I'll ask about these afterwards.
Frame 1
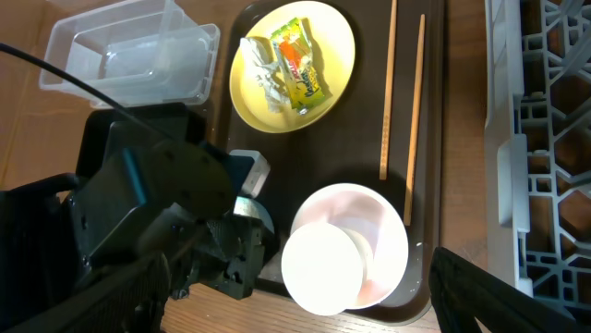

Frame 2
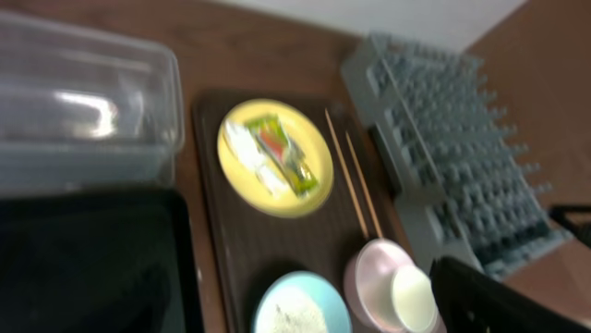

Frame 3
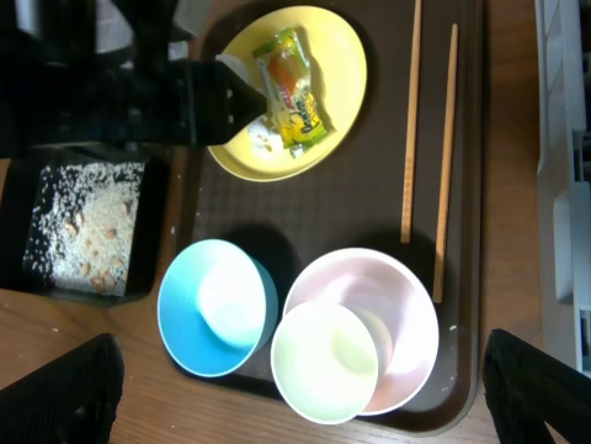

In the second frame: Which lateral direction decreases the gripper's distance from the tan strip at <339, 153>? right
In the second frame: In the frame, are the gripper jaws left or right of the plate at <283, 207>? right
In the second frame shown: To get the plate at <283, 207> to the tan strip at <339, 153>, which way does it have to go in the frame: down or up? up
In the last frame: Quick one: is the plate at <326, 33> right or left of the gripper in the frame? right
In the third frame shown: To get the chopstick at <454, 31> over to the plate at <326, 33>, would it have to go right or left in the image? left
